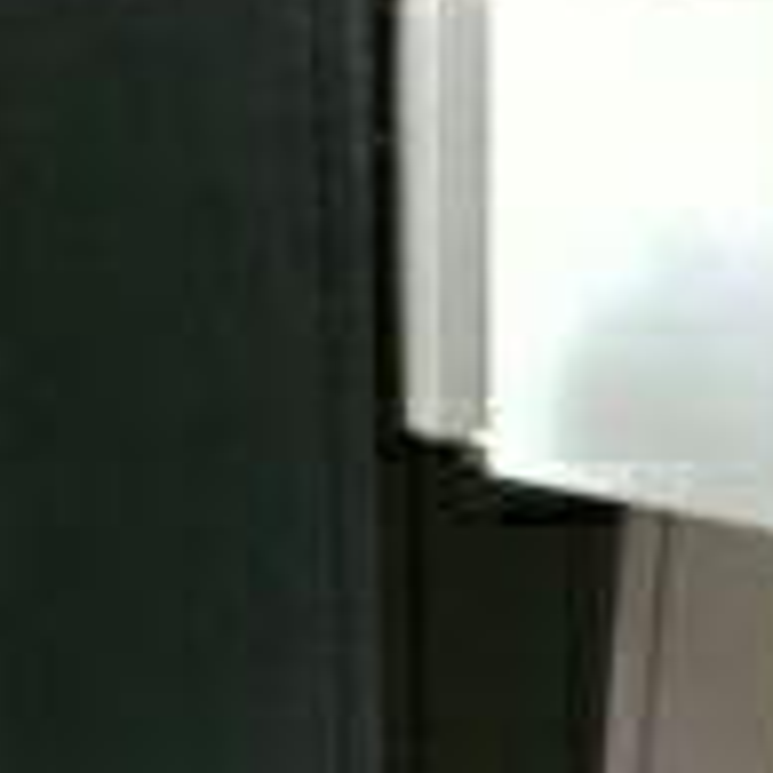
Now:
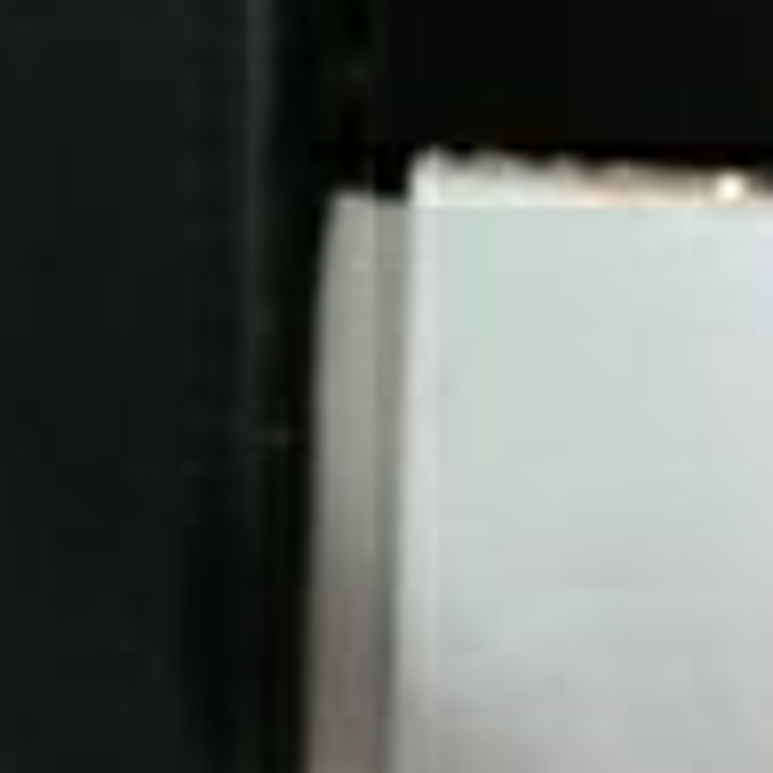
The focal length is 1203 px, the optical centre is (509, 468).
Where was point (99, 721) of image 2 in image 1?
[206, 384]
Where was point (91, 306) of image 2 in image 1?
[181, 80]
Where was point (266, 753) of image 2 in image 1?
[376, 352]
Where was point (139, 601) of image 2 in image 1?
[249, 283]
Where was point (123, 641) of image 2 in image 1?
[233, 317]
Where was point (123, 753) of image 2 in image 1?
[236, 397]
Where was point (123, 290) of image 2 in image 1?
[219, 63]
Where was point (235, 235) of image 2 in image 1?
[336, 11]
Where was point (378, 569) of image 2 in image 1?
[452, 215]
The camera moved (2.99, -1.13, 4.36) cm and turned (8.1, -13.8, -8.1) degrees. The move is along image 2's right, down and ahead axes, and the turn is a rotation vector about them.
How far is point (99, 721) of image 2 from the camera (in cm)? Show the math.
Match in image 1: (206, 384)
Lens distortion: small
Without the rotation = (206, 384) rotated by (-8.1, 13.8, 8.1) degrees = (504, 534)
Parallax in x = 504 - 99 = 405 px
Pixels from centre = 504 - 509 = -5 px
Depth = (focal length * move right - pixels from centre * move ahead) / parallax = (1203 * 2.99 - (-5) * 4.36) / 405 = (3596.97 - (-21.8)) / 405 = 3618.77 / 405 = 8.9 cm
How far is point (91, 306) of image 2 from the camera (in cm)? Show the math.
Match in image 1: (181, 80)
Lens distortion: small
Without the rotation = (181, 80) rotated by (-8.1, 13.8, 8.1) degrees = (526, 250)
Parallax in x = 526 - 91 = 435 px
Pixels from centre = 526 - 509 = 17 px
Depth = (focal length * move right - pixels from centre * move ahead) / parallax = (1203 * 2.99 - 17 * 4.36) / 435 = (3596.97 - 74.12) / 435 = 3522.85 / 435 = 8.1 cm
